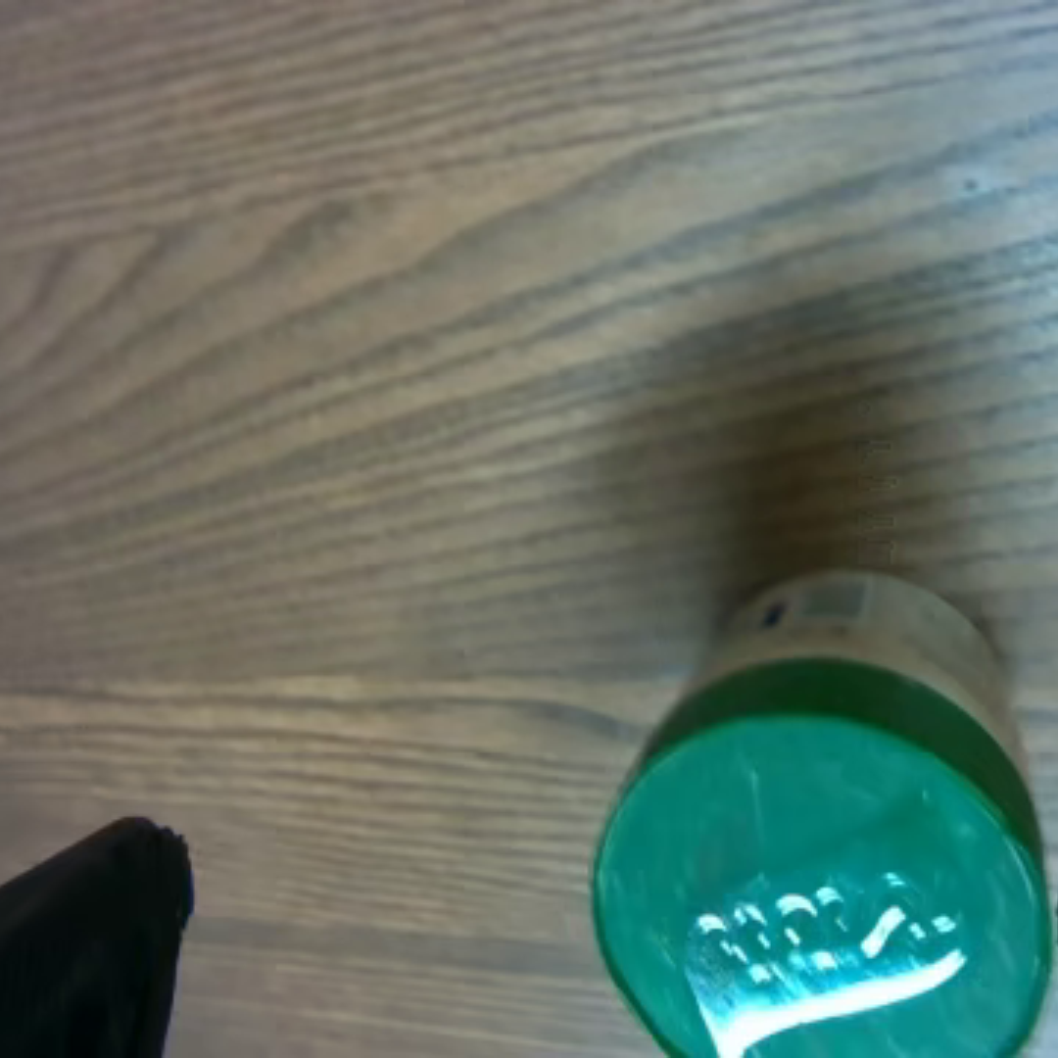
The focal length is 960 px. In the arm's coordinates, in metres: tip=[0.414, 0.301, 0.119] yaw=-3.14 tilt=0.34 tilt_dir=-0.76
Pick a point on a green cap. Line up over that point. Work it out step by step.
Green cap: at (824, 909)
Going straight down, the gripper lands at: (716, 721)
Gap right in the picture ≈ 0.017 m
Gap up in the picture ≈ -0.023 m
Picture right, in the arm's axes = (cos(yaw), sin(yaw)) = (cos(-3.14), sin(-3.14)) = (-1.000, -0.002)
Picture up, in the arm's axes = (-sin(yaw), cos(yaw)) = (0.002, -1.000)
Move = gap right × picture right + gap up × picture up = 0.017 × (-1.000, -0.002) + (-0.023) × (0.002, -1.000) = (-0.017, 0.023) m
Goal = tip + move = (0.414, 0.301) + (-0.017, 0.023) = (0.397, 0.324) m
Distance to move = √((-0.017)² + 0.023²) = 0.029 m
Lined up before moving (within 0.02 m)? 0.029 ≥ 0.02, so no
